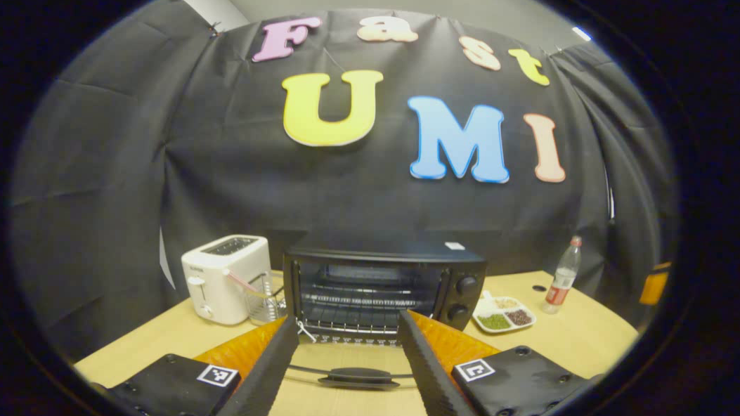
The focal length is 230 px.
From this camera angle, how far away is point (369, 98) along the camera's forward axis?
67.6 cm

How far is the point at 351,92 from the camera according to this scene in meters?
0.68

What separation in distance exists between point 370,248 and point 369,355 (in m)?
0.24

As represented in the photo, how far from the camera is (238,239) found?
0.52 m

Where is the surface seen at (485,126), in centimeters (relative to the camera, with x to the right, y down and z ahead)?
(43.3, -33.6, 69.9)

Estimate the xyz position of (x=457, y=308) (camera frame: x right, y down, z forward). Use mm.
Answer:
(168, 207, 357)

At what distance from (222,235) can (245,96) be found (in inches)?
24.10

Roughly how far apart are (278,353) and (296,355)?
32.7 cm

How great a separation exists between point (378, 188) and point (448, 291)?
42.1cm

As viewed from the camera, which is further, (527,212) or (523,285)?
(527,212)

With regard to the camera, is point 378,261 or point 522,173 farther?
point 522,173

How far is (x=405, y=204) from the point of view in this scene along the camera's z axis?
0.69m

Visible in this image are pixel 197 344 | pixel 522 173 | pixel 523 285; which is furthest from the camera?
pixel 522 173

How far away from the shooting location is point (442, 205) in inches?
27.41

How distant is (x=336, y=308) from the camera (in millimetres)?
440

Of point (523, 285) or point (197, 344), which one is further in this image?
point (523, 285)

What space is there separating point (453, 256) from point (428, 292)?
0.12 metres

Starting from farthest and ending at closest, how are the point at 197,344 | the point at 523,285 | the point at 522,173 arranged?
the point at 522,173, the point at 523,285, the point at 197,344

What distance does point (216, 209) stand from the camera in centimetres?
66.1

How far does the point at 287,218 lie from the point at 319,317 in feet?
1.28

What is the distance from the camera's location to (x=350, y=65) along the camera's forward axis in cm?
70.0

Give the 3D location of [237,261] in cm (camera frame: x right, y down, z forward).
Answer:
(-26.3, 12.1, 38.4)

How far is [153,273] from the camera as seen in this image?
49.8 cm
